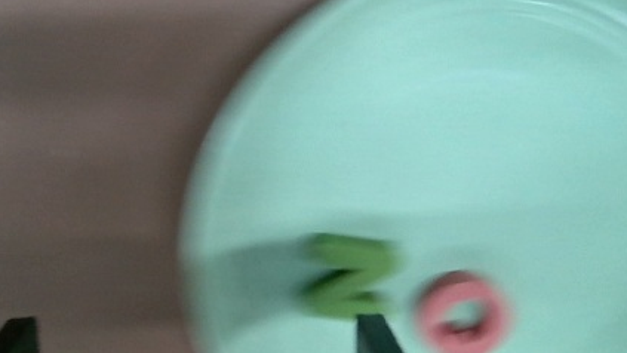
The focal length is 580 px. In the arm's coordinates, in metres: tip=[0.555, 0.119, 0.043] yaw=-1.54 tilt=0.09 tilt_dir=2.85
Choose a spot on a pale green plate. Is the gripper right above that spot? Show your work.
Pale green plate: at (528, 103)
Spot straight below the gripper: (202, 291)
Gap right in the picture ≈ 0.110 m
Gap up in the picture ≈ 0.058 m
Picture right, in the arm's axes = (cos(yaw), sin(yaw)) = (cos(-1.54), sin(-1.54)) = (0.031, -1.000)
Picture up, in the arm's axes = (-sin(yaw), cos(yaw)) = (1.000, 0.031)
Move = gap right * picture right + gap up * picture up = 0.110 * (0.031, -1.000) + 0.058 * (1.000, 0.031) = (0.061, -0.108) m
Target = tip + move = (0.555, 0.119) + (0.061, -0.108) = (0.616, 0.011) m
Length of the move = sqrt(0.061^2 + (-0.108)^2) = 0.124 m
Lined up (within 0.02 m)? 0.124 >= 0.02, so no
